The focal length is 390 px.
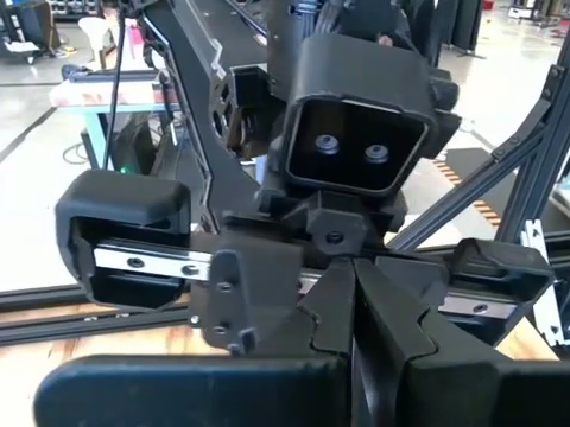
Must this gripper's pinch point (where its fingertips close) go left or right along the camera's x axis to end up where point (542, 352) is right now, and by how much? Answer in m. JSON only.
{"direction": "right", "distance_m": 0.283}

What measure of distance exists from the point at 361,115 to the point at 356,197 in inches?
1.50

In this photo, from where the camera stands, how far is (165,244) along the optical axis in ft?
0.48

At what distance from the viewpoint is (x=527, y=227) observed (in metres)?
0.46

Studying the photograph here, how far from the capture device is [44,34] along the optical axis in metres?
4.62

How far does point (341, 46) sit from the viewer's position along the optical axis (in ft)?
0.41

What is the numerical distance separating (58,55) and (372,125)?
5.84 metres

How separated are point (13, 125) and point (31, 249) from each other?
73.50 inches

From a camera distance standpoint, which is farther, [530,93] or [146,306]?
[530,93]

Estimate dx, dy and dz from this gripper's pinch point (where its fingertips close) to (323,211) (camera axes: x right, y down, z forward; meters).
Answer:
(-0.005, -0.021, 0.032)

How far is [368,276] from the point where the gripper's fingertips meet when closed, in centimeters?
1.9

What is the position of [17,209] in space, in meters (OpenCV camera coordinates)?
(-1.502, -0.023, 2.285)

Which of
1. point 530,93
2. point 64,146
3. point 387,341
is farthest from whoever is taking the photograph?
point 530,93

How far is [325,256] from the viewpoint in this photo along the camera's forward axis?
5.76 inches

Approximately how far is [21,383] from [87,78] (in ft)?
3.96

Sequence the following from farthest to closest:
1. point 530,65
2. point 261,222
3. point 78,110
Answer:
point 530,65, point 78,110, point 261,222

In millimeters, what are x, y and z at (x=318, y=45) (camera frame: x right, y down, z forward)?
(11, -55, 125)

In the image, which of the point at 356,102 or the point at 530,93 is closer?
the point at 356,102

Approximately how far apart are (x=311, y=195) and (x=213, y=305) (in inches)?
2.16

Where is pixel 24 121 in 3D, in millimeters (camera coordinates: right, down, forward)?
(-2148, -762, 3358)

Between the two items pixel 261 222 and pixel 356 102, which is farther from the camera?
pixel 261 222

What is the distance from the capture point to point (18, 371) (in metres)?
0.44

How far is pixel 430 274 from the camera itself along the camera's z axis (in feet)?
0.45

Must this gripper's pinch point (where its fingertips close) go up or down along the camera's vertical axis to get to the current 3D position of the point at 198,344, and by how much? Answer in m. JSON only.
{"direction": "down", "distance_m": 0.133}

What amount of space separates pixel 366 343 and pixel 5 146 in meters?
3.56

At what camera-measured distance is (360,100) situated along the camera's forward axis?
0.12 m

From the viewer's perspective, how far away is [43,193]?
2.42 meters
